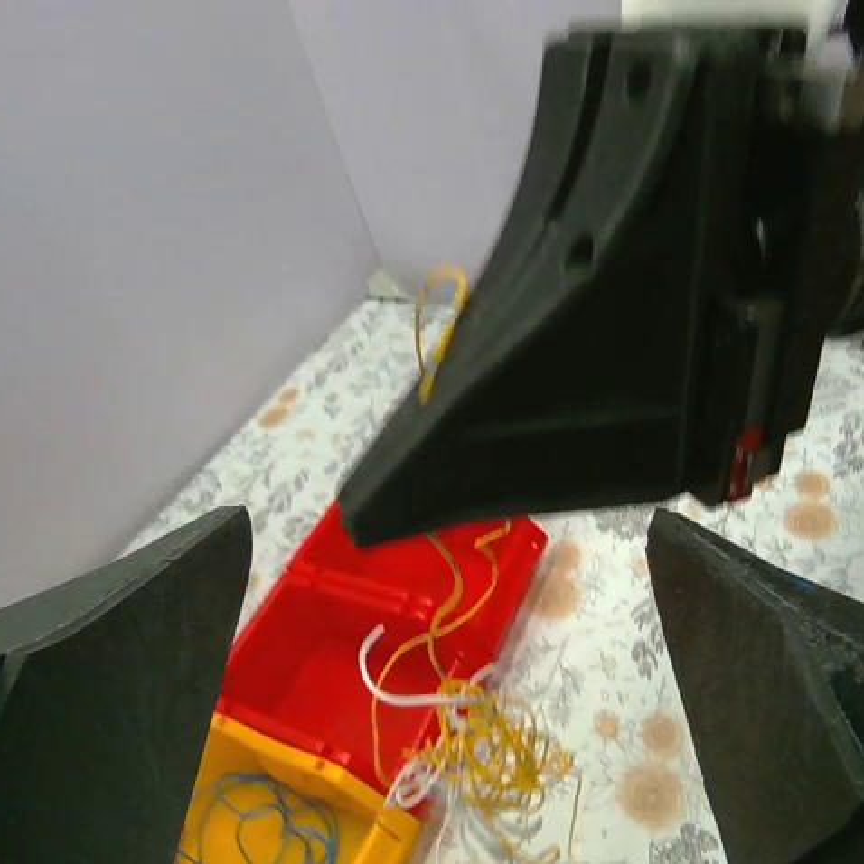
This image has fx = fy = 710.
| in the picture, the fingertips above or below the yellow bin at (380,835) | above |
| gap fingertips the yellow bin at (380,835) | 37.7cm |
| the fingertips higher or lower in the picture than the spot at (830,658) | higher |
